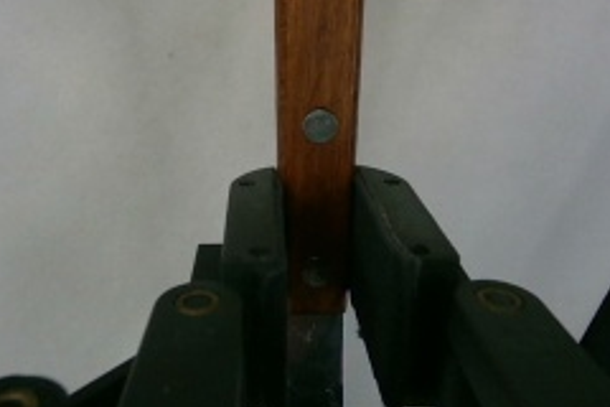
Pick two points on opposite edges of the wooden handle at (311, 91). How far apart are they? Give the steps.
Actual size ≈ 1.2 cm
Endpoints: (278, 91), (357, 91)
Size in pixels = 357 - 278 = 79 px
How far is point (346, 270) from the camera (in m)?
0.089
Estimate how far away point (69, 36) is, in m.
0.152
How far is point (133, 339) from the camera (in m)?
0.152
